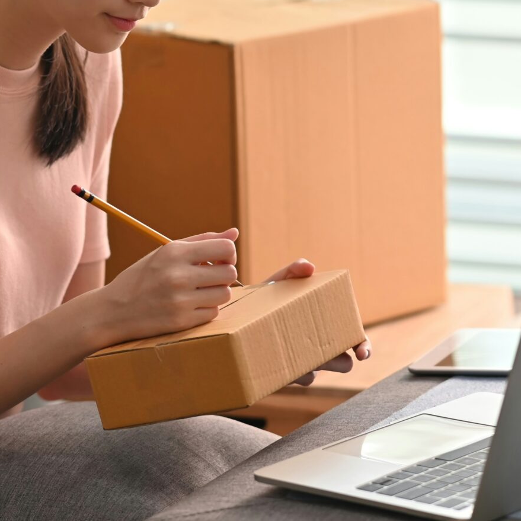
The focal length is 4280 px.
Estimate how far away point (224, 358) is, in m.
3.832
